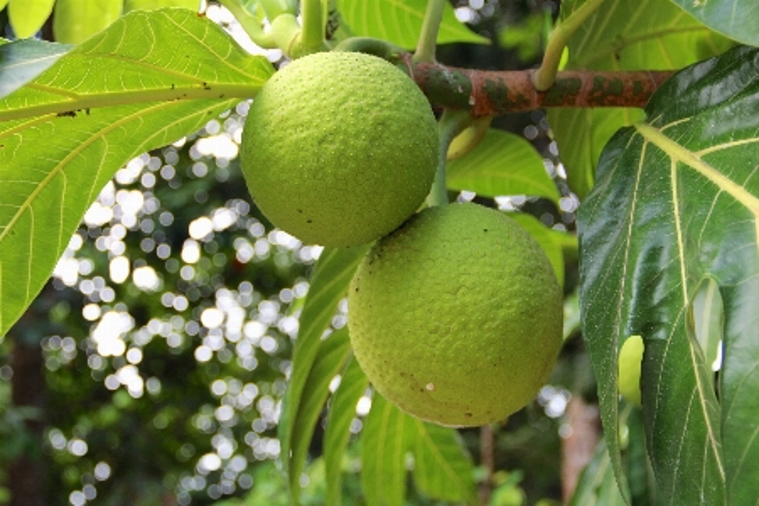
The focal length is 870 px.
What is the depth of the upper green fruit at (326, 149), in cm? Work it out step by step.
Opposite edges: (240, 147), (439, 147)
Actual size: about 17.7 cm
Size in pixels = 439 - 240 = 199 px
Distance from the camera = focal length * actual size / size in pixels = 870 * 17.7 / 199 = 77.4 cm
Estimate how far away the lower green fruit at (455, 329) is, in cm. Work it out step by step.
Opposite edges: (455, 203), (455, 427)
Actual size: about 20.4 cm
Size in pixels = 427 - 203 = 224 px
Distance from the camera = focal length * actual size / size in pixels = 870 * 20.4 / 224 = 79.2 cm
